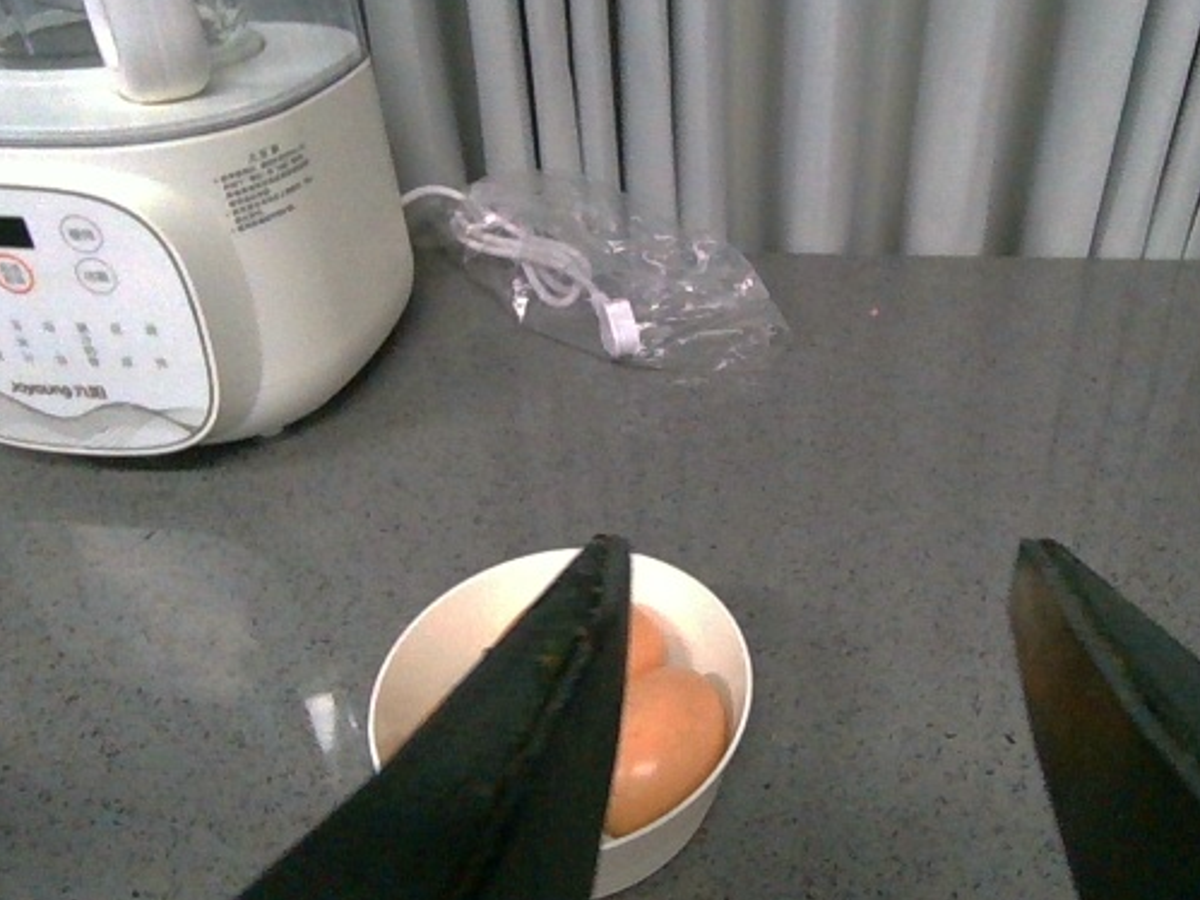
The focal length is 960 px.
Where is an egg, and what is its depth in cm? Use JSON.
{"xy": [669, 752], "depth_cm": 28.5}
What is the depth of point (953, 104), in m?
0.639
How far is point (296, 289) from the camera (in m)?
0.442
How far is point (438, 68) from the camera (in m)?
0.625
